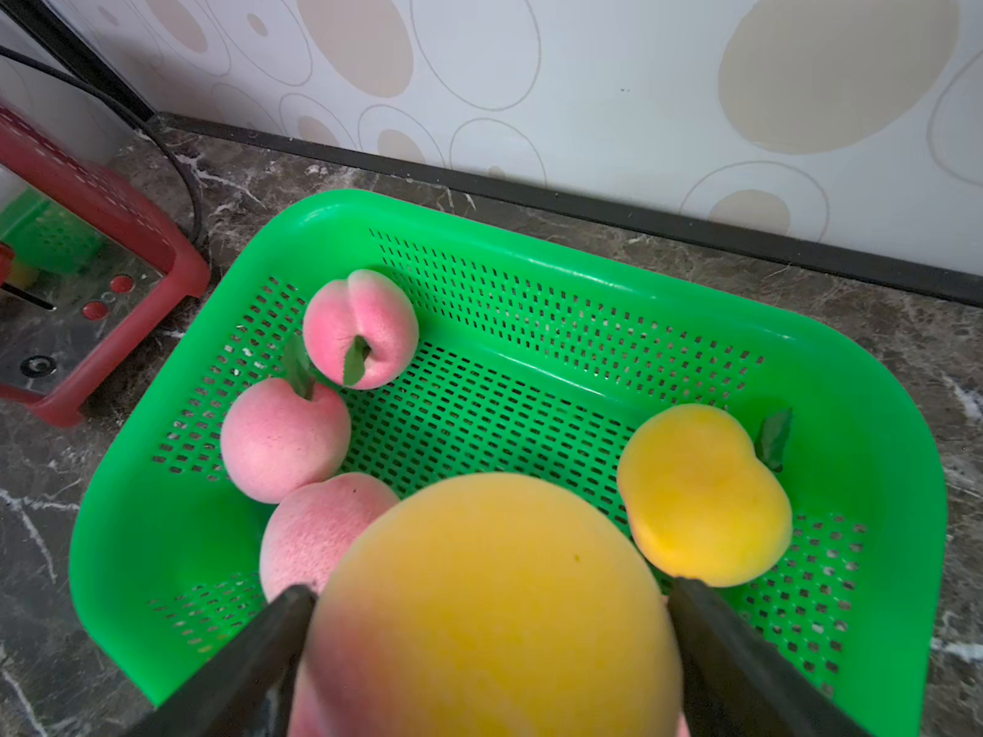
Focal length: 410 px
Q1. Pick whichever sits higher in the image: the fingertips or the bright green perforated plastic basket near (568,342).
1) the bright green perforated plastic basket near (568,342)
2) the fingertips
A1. 1

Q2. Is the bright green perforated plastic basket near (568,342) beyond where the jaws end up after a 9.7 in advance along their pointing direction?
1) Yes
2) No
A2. 2

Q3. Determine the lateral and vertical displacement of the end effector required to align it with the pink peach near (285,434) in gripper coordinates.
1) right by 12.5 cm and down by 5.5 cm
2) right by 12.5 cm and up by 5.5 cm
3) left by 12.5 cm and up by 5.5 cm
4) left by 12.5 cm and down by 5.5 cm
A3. 4

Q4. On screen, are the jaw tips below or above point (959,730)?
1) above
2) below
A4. 1

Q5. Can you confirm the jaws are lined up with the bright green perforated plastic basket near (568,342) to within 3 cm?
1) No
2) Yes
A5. 1

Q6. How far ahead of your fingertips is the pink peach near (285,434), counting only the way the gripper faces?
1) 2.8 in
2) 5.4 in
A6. 2

